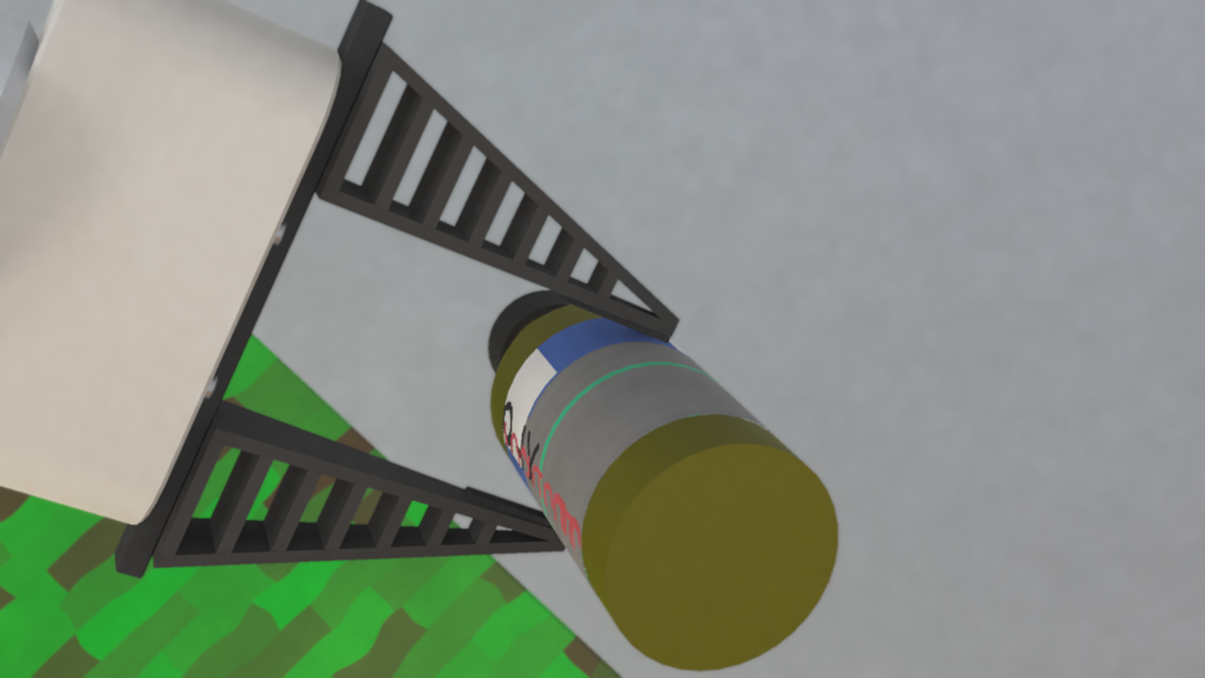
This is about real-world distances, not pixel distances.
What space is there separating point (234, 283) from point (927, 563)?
1.227 metres

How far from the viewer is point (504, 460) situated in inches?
58.00

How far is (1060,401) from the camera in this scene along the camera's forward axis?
1492mm

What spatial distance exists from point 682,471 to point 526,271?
64 millimetres

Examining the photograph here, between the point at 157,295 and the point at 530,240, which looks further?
the point at 530,240

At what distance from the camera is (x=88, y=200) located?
0.274 m

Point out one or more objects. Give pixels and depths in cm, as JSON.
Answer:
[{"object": "bottle", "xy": [659, 485], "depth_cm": 27.5}]

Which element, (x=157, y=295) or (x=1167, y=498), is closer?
(x=157, y=295)

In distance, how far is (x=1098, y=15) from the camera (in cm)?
166.2

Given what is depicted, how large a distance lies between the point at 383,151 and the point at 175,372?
0.062 metres

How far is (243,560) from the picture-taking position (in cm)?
31.5

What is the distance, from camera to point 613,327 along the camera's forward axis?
339 mm

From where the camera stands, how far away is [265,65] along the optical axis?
27.8cm

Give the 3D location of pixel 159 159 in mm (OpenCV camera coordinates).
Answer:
(-82, -33, 275)

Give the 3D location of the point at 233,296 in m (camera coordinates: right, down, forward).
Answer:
(-0.071, -0.008, 0.288)

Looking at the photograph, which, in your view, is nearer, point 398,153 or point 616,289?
point 398,153

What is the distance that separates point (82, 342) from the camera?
11.09 inches

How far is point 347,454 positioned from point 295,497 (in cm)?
1.6
